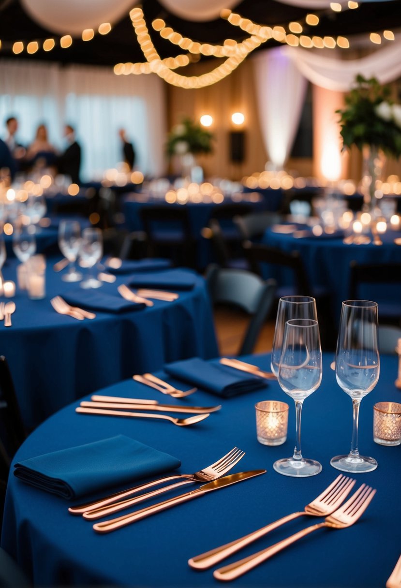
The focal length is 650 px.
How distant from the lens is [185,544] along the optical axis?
0.97 m

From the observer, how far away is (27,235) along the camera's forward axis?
9.75 ft

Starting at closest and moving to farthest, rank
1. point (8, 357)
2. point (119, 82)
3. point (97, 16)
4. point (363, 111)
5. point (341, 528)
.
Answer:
point (341, 528), point (8, 357), point (363, 111), point (97, 16), point (119, 82)

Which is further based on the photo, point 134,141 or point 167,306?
point 134,141

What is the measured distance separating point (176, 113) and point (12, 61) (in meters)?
4.37

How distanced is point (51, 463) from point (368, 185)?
3927 mm

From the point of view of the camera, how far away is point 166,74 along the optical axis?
562 inches

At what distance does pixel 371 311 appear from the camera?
1.17 m

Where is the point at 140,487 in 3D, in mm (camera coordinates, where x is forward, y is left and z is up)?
(1128, 105, -337)

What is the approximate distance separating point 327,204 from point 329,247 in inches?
31.5

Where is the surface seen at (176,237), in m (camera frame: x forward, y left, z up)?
(7.19, 0.26, 0.62)

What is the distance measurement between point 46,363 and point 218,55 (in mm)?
10215

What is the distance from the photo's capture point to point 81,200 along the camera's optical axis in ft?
27.0

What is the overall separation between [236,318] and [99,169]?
11061mm

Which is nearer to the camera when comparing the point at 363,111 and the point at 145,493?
the point at 145,493

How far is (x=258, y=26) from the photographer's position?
9070 millimetres

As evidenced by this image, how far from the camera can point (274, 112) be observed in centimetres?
1389

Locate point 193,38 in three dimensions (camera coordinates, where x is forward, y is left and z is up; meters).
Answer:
(9.98, 0.10, 3.93)

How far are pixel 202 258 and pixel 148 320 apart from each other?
500 centimetres

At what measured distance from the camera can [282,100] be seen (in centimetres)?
1373

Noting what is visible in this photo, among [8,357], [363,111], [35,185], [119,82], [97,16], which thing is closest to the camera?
[8,357]

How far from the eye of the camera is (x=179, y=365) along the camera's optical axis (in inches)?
68.8

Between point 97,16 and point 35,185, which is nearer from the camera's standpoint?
point 97,16
